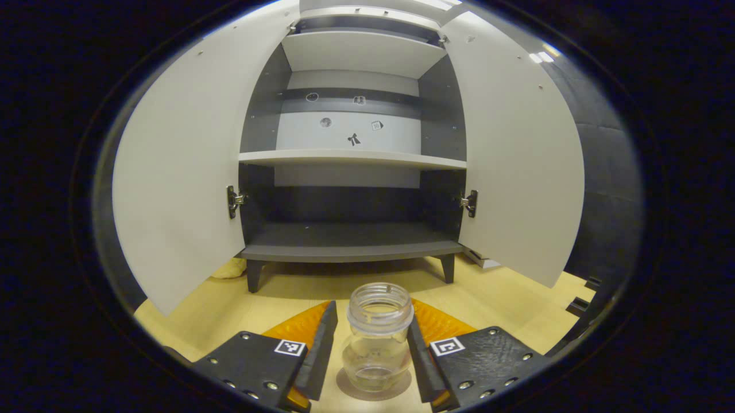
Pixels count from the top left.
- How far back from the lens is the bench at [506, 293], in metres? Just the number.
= 0.34
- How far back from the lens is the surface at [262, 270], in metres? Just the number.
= 0.43
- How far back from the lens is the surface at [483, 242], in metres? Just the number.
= 0.30
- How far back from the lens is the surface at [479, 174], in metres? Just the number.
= 0.32
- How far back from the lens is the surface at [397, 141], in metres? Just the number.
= 0.59
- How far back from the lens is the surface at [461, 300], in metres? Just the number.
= 0.34
